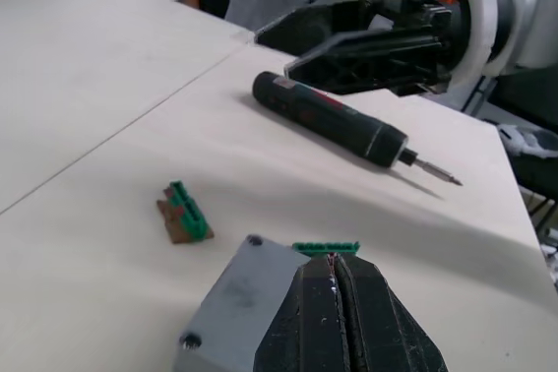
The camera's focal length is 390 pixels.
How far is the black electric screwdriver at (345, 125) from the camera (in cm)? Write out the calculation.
Physical size ≈ 23.0 cm
Opposite edges: (254, 80), (461, 184)
Apparent size = √((461 − 254)² + (184 − 80)²) = 232 px
Distance = focal length × physical size ÷ apparent size = 390 × 23.0 ÷ 232 = 38.7 cm
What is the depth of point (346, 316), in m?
0.069
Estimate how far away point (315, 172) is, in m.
0.339
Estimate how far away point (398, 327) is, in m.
0.065
